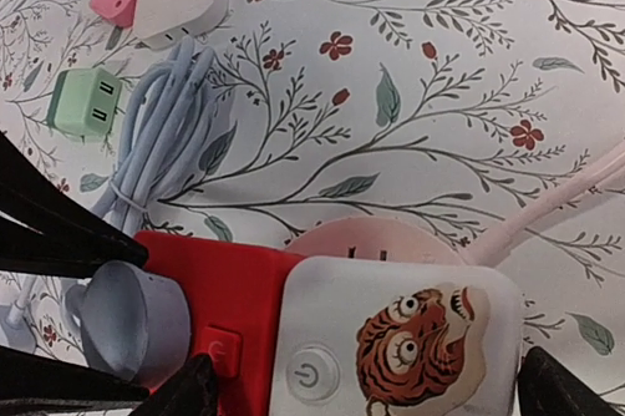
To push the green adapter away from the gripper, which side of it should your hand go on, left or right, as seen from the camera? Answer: Right
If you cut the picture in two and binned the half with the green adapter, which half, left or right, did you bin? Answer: Left
